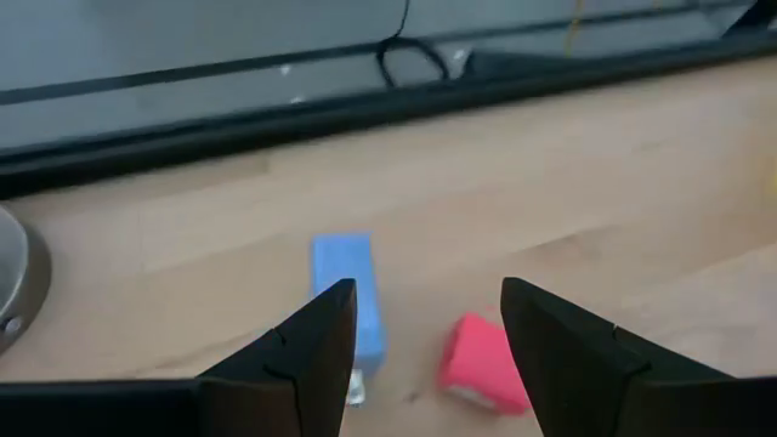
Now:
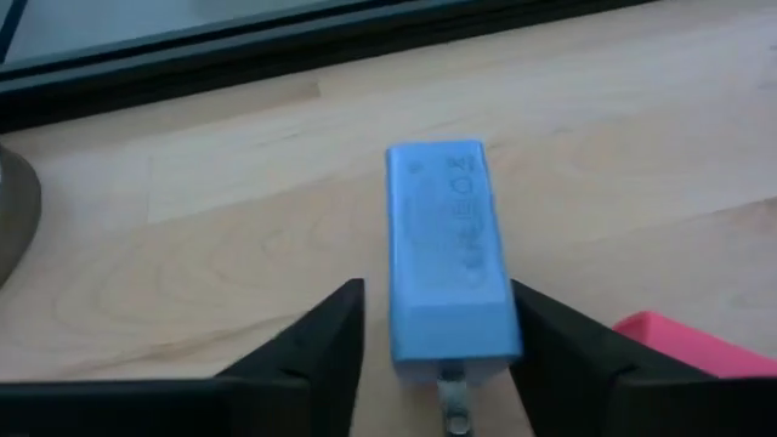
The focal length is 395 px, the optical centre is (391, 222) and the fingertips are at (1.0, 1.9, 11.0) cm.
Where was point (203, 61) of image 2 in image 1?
[179, 147]
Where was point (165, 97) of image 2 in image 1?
[149, 171]
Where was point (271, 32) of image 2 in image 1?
[228, 130]
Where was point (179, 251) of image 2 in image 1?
[169, 292]
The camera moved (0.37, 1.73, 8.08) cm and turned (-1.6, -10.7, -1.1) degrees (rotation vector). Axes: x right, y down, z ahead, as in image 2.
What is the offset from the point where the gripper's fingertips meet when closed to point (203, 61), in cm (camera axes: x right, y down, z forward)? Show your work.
Match in image 1: (179, 147)
Lens distortion: small
Without the rotation = (179, 147) rotated by (1.6, 10.7, 1.1) degrees = (267, 139)
Disparity in y = 139 − 61 = 78 px
Pixels from centre = 139 − 222 = -83 px
Depth = (focal length × move down − pixels from centre × move ahead) / disparity = (395 × 1.73 − (-83) × 8.08) / 78 = (683.35 − (-670.64)) / 78 = 1353.99 / 78 = 17.4 cm
Right of the camera ≈ -8.4 cm
Down from the camera ≈ -7.2 cm
From the fingertips = (right, down, depth) − fingertips = (-8.4, -7.2, 17.4) − (1.0, 1.9, 11.0) = (-9.4, -9.1, 6.4) cm
Would the fingertips close on that exact spot? no
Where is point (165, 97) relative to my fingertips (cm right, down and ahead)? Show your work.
Match in image 1: (149, 171)
Lens distortion: small
Without the rotation = (149, 171) rotated by (1.6, 10.7, 1.1) degrees = (241, 161)
Disparity in x = 241 − 165 = 76 px
Pixels from centre = 241 − 391 = -150 px
Depth = (focal length × move right − pixels from centre × move ahead) / disparity = (395 × 0.37 − (-150) × 8.08) / 76 = (146.15 − (-1212)) / 76 = 1358.15 / 76 = 17.9 cm
Right of the camera ≈ -10.4 cm
Down from the camera ≈ -5.7 cm
From the fingertips = (right, down, depth) − fingertips = (-10.4, -5.7, 17.9) − (1.0, 1.9, 11.0) = (-11.4, -7.6, 6.9) cm
Would the fingertips close on that exact spot? no
